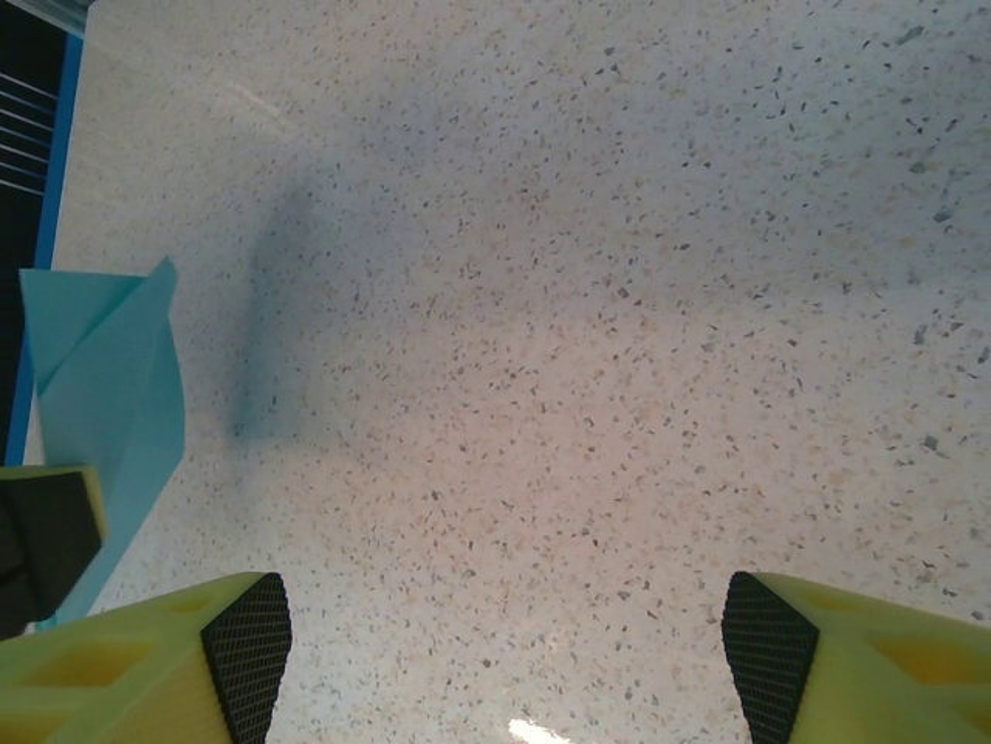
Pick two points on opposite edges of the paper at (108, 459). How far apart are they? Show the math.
Real size ≈ 14.1 cm
Edges: (98, 274), (115, 566)
Size in pixels = √((115 − 98)² + (566 − 274)²) = 292 px
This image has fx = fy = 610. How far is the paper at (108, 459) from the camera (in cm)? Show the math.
Distance = focal length × real size / size in pixels = 610 × 14.1 / 292 = 29.5 cm
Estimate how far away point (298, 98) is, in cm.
38.2
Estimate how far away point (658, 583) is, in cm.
21.5
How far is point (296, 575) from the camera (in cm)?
32.8
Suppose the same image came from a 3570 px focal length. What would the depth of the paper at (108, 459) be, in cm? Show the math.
Distance = focal length × real size / size in pixels = 3570 × 14.1 / 292 = 172.4 cm
